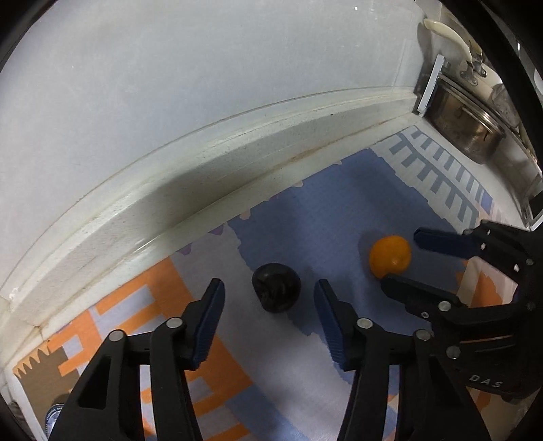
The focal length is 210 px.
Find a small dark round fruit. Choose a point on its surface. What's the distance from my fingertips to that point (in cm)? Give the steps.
Where the fingertips would meet: pixel (268, 284), depth: about 13.1 cm
Small dark round fruit: pixel (276, 284), depth: about 11.3 cm
Forward = object depth - fingertip depth = 11.3 - 13.1 = -1.8 cm
Right of the fingertips: about 0.4 cm
Down from the fingertips: about -0.5 cm
Straight-line distance = sqrt(forward^2 + right^2 + down^2) = sqrt((-1.8)^2 + 0.4^2 + (-0.5)^2) = 1.9 cm
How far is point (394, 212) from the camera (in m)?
0.173
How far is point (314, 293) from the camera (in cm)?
11.6
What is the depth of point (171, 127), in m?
0.115
